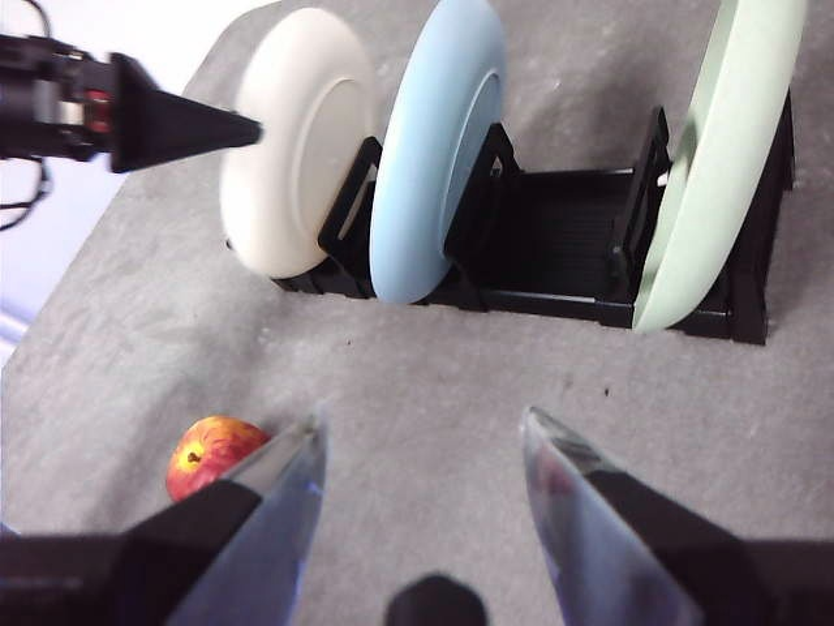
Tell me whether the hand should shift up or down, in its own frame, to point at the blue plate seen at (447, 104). up
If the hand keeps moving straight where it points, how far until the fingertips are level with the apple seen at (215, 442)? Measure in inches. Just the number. 9.3
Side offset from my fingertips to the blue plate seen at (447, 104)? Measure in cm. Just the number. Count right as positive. +1.1
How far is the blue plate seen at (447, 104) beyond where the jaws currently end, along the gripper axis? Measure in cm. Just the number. 20.1
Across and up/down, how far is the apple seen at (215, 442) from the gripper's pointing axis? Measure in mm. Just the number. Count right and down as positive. [-148, +163]
